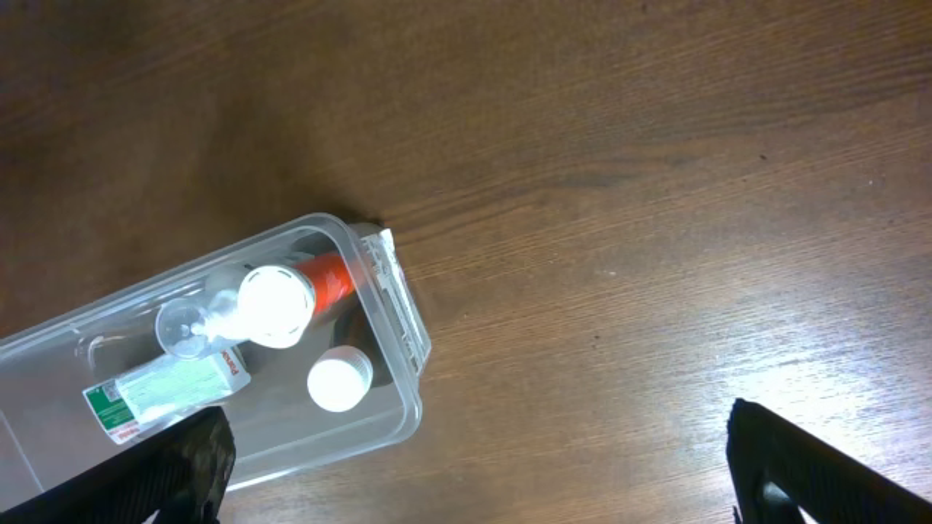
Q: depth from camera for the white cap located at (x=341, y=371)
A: I'd estimate 24.0 centimetres.
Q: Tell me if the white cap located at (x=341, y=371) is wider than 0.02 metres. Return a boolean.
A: True
